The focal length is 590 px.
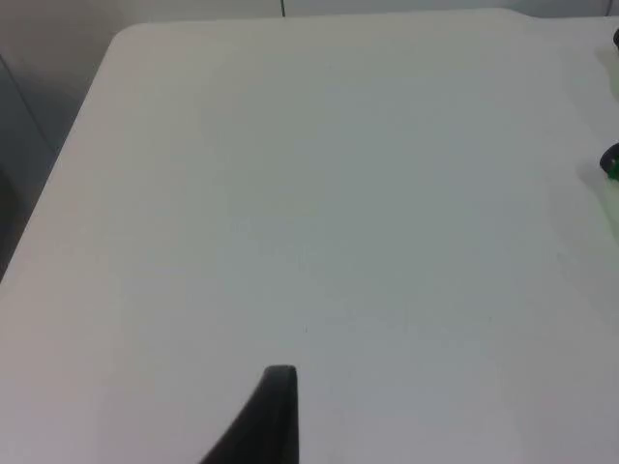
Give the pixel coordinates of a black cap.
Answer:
[611,159]

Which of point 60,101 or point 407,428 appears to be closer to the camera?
point 407,428

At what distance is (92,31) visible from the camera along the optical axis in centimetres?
76.3

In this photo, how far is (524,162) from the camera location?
0.554 meters

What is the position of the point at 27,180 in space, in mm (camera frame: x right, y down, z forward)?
(-462, -101, 968)

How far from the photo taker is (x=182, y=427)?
0.408 metres

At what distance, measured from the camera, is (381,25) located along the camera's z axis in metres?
0.724

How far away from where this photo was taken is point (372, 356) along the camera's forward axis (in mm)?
435

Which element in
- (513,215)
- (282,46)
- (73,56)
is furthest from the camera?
(73,56)

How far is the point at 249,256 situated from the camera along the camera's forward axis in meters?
0.503

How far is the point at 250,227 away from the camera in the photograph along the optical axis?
524 millimetres

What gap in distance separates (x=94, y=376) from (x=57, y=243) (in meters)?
0.147

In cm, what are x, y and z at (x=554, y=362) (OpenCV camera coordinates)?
(17.1, 8.5, 42.3)

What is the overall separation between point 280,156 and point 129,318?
216 millimetres

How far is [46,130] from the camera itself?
88.8 centimetres

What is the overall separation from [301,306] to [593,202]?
270 mm

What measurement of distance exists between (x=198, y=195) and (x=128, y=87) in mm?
205

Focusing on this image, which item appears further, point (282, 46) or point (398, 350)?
point (282, 46)
